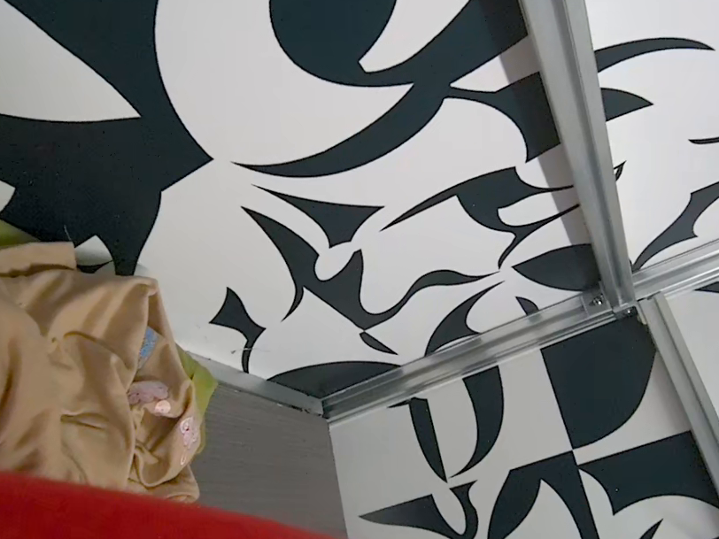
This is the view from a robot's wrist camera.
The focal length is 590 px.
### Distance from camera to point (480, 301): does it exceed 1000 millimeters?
Nope.

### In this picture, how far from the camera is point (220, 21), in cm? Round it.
33 centimeters.

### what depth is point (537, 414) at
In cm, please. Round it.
74 centimeters.

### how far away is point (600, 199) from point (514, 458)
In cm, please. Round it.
37 centimeters.

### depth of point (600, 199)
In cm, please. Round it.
49 centimeters.

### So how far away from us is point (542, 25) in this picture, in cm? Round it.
32 centimeters.

